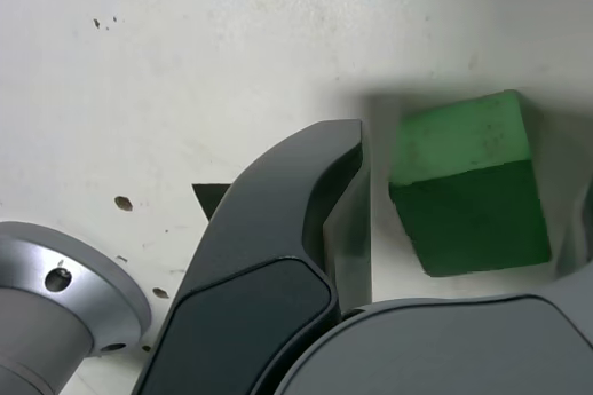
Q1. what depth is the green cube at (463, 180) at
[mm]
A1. 119 mm

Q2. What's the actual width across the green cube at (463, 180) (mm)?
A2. 38 mm

